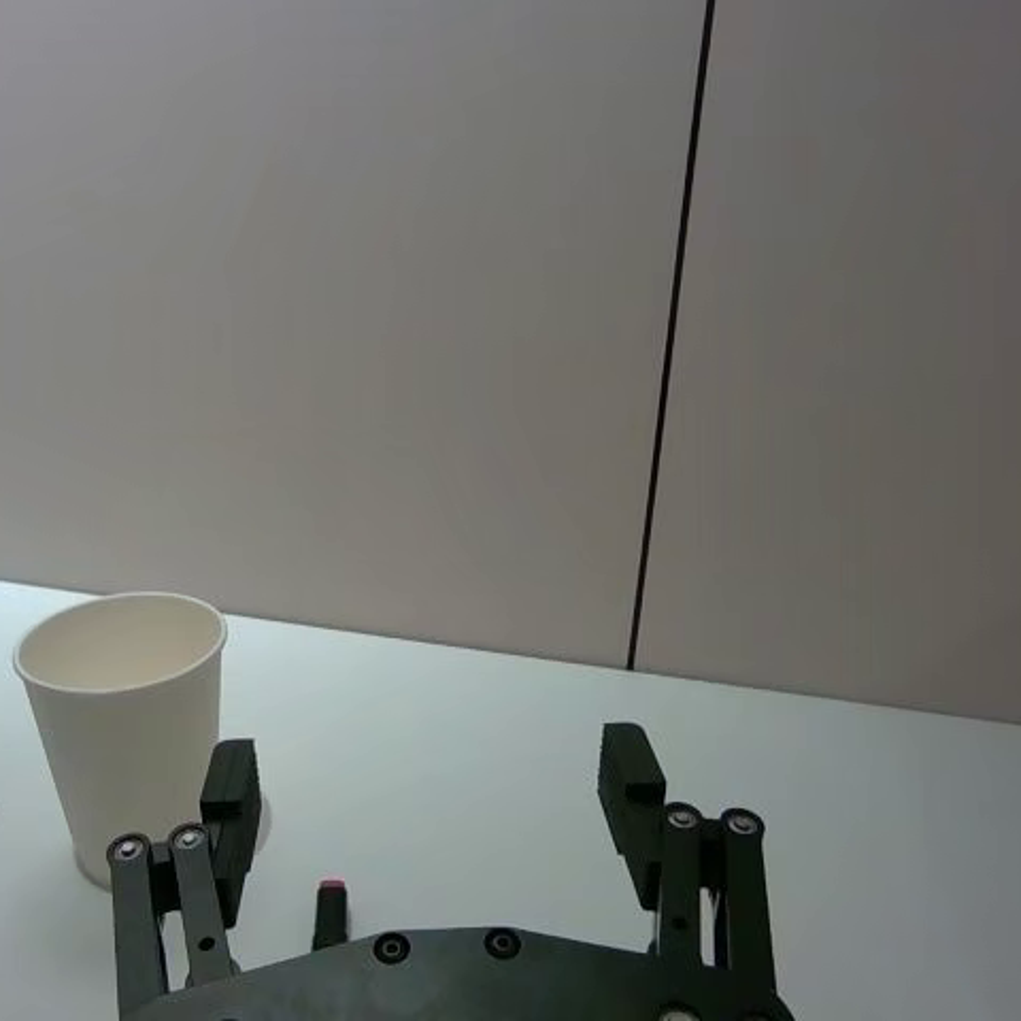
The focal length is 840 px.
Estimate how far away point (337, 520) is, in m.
0.579
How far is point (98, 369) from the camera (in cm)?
58.7
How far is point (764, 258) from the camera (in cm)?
45.1
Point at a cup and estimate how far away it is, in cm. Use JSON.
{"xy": [145, 722], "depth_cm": 33.2}
